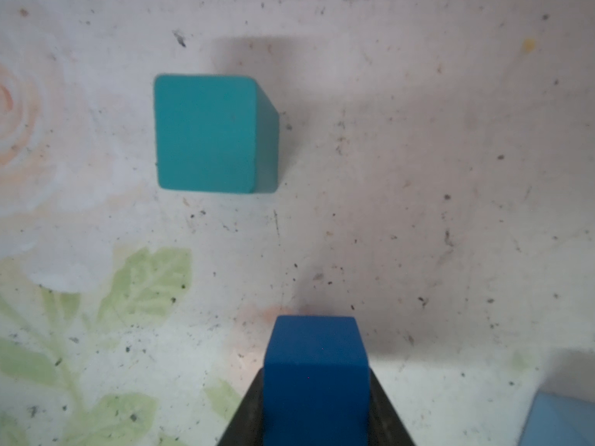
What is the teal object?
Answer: A cube-shaped block
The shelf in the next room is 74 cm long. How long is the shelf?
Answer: 74 cm
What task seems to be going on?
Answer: Picking up or placing blocks
What depth does the camera see the spot at pixel (125, 84) at, in centimeters? No need to be exact.
Answer: 11
Tell me the distance from the viewpoint to the teal cube at pixel (211, 132). (Unit: centimeters) No need to be exact.
Answer: 8
Looking at this photo, what's the depth of the spot at pixel (535, 131), in centimeters? No need to be exact.
Answer: 9
What's the z-distance of the dark blue cube at pixel (315, 369) from the camera, in centimeters? No need to be exact.
Answer: 7
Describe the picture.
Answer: A dark blue block is at the gripper, with a teal block and part of a light blue block on a speckled, whitish surface with a faded floral pattern.
